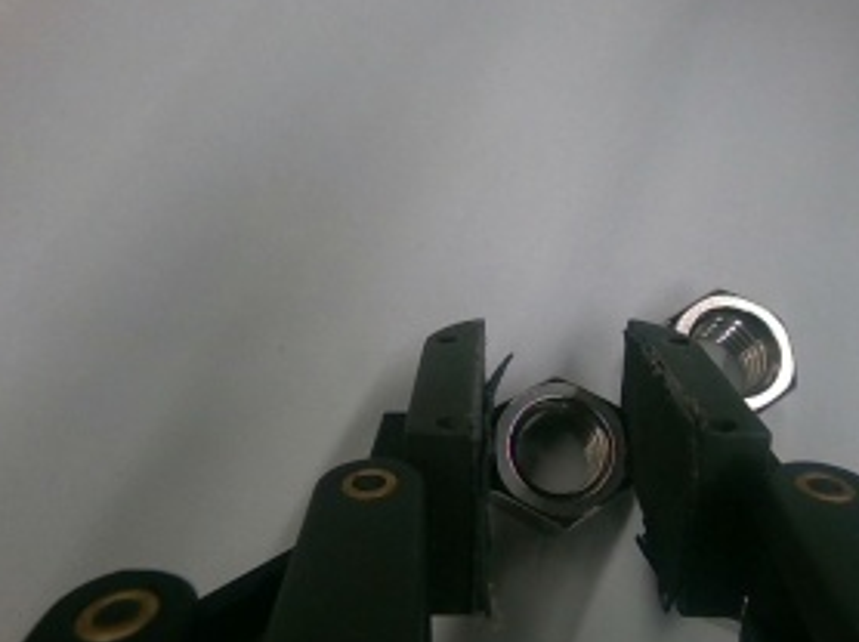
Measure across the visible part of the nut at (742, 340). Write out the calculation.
True span ≈ 1.7 cm
Opposite edges: (702, 299), (789, 390)
Span in the image = sqrt((789 - 702)^2 + (390 - 299)^2) = 126 px
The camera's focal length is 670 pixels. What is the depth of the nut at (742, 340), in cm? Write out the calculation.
Distance = focal length * true span / span in the image = 670 * 1.7 / 126 = 9.0 cm
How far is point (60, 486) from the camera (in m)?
0.10
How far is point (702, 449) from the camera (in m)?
0.07
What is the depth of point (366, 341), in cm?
11.7
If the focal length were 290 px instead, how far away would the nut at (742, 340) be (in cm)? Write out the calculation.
Distance = focal length * true span / span in the image = 290 * 1.7 / 126 = 3.9 cm
